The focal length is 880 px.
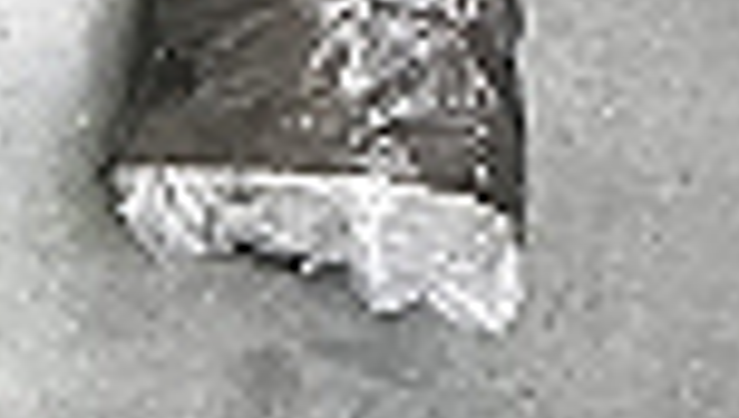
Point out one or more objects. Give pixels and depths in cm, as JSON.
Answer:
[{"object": "white liner bag", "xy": [403, 257], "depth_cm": 58.4}]

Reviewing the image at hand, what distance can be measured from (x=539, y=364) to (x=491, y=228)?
1.072 ft

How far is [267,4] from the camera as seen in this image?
0.554 meters

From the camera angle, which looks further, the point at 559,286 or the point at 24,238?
the point at 559,286

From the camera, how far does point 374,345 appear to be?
0.801 m

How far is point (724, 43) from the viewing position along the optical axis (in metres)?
1.110

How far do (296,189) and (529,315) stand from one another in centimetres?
41.0

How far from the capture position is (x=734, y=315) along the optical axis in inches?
41.97

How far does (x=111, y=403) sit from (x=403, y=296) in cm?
24.6

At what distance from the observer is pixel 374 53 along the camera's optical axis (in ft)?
1.847

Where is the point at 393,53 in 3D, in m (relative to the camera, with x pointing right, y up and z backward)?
(0.013, 0.097, -0.569)

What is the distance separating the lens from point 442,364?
0.841 metres

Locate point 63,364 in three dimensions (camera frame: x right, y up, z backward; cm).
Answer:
(-23.5, -11.9, -64.6)

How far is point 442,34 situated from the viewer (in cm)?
58.9

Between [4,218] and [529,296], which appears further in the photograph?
[529,296]

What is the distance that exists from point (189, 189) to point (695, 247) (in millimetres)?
672

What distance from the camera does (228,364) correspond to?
0.720 meters

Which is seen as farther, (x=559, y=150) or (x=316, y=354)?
(x=559, y=150)
